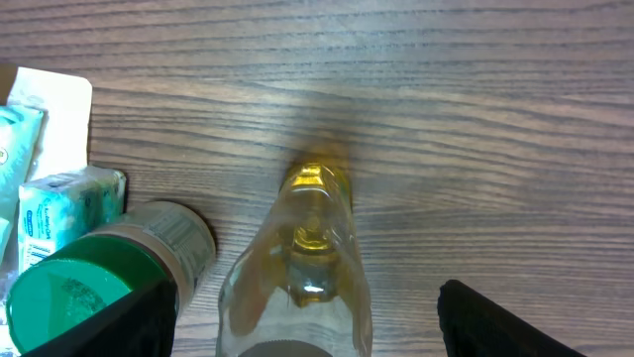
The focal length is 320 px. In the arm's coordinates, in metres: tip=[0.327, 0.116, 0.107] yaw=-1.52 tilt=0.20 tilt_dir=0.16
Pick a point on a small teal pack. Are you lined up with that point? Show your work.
Small teal pack: at (71, 201)
Where the gripper would land: (319, 191)
Error right in the image ≈ -0.129 m
Error up in the image ≈ 0.005 m, after correcting for the viewing angle (in raw pixels, the point is below the landing spot)
Image right, in the arm's axes = (cos(yaw), sin(yaw)) = (cos(-1.52), sin(-1.52)) = (0.051, -0.999)
Image up, in the arm's axes = (-sin(yaw), cos(yaw)) = (0.999, 0.051)
Move = error right × image right + error up × image up = -0.129 × (0.051, -0.999) + 0.005 × (0.999, 0.051) = (-0.002, 0.129) m
Target = tip + move = (0.327, 0.116) + (-0.002, 0.129) = (0.325, 0.245) m
Length of the move = √((-0.002)² + 0.129²) = 0.129 m
Lined up (within 0.02 m)? 0.129 ≥ 0.02, so no
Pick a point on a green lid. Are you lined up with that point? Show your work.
Green lid: at (100, 267)
Where the gripper would land: (319, 191)
Error right in the image ≈ -0.089 m
Error up in the image ≈ -0.012 m
Image right, in the arm's axes = (cos(yaw), sin(yaw)) = (cos(-1.52), sin(-1.52)) = (0.051, -0.999)
Image up, in the arm's axes = (-sin(yaw), cos(yaw)) = (0.999, 0.051)
Move = error right × image right + error up × image up = -0.089 × (0.051, -0.999) + (-0.012) × (0.999, 0.051) = (-0.017, 0.088) m
Target = tip + move = (0.327, 0.116) + (-0.017, 0.088) = (0.310, 0.204) m
Length of the move = √((-0.017)² + 0.088²) = 0.090 m
Lined up (within 0.02 m)? 0.090 ≥ 0.02, so no
